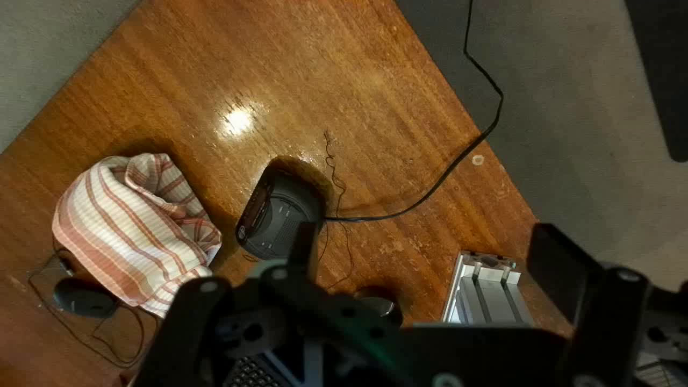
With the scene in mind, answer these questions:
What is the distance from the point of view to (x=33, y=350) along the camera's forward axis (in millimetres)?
757

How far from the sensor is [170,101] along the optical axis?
0.526 meters

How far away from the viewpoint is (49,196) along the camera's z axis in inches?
23.97

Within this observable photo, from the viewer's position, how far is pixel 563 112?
1.202m

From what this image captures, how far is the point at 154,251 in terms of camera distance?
0.523 metres

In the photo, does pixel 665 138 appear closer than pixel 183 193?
No

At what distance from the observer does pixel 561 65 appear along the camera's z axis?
114.6cm

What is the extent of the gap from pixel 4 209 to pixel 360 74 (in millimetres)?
603

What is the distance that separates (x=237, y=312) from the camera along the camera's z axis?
110 millimetres

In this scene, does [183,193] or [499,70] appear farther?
[499,70]

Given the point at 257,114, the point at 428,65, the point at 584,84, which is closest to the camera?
the point at 428,65

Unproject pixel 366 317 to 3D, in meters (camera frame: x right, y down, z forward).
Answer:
(0.004, 0.028, 0.089)

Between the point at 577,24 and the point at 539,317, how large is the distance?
88.8 cm

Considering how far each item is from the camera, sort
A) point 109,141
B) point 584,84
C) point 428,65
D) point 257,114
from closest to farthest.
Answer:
1. point 428,65
2. point 257,114
3. point 109,141
4. point 584,84

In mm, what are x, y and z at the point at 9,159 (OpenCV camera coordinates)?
(-501, -53, 587)

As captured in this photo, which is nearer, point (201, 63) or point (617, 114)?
point (201, 63)

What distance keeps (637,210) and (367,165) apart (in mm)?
1216

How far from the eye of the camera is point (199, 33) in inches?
19.15

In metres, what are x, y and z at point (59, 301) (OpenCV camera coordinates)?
(-0.474, 0.176, 0.652)

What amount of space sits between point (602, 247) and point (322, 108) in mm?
1303

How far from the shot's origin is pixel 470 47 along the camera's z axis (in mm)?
1152

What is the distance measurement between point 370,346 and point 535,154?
134.1 cm

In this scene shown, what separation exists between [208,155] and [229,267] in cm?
18.9
